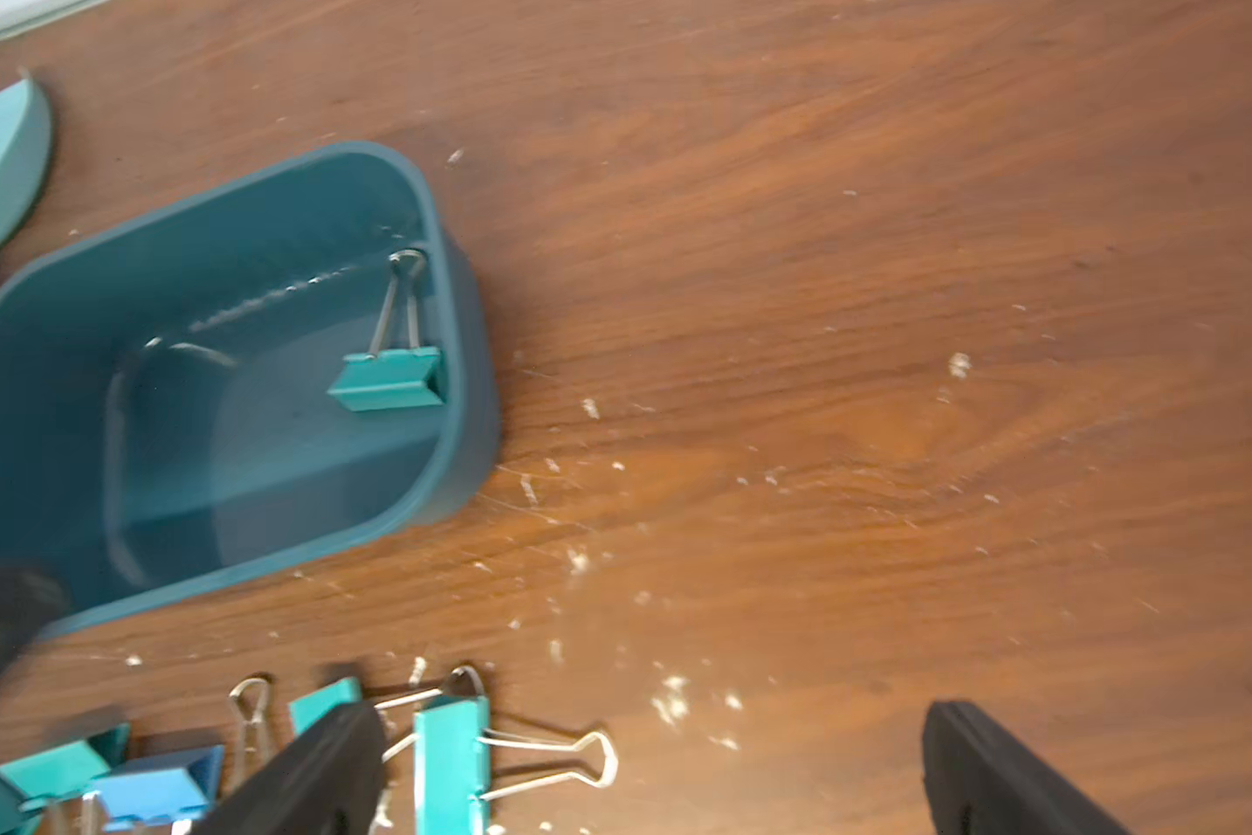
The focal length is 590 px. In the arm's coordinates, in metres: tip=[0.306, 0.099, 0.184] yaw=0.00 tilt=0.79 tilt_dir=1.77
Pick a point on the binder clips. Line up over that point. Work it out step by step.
Binder clips: pixel (388, 383)
Spot straight below the gripper: (702, 653)
Error right in the picture ≈ -0.148 m
Error up in the picture ≈ 0.113 m
Picture right, in the arm's axes = (cos(yaw), sin(yaw)) = (cos(0.00), sin(0.00)) = (1.000, 0.000)
Picture up, in the arm's axes = (-sin(yaw), cos(yaw)) = (0.000, 1.000)
Move = error right × picture right + error up × picture up = -0.148 × (1.000, 0.000) + 0.113 × (0.000, 1.000) = (-0.148, 0.113) m
Target = tip + move = (0.306, 0.099) + (-0.148, 0.113) = (0.158, 0.212) m
Distance to move = √((-0.148)² + 0.113²) = 0.186 m
Lined up before moving (within 0.02 m)? 0.186 ≥ 0.02, so no
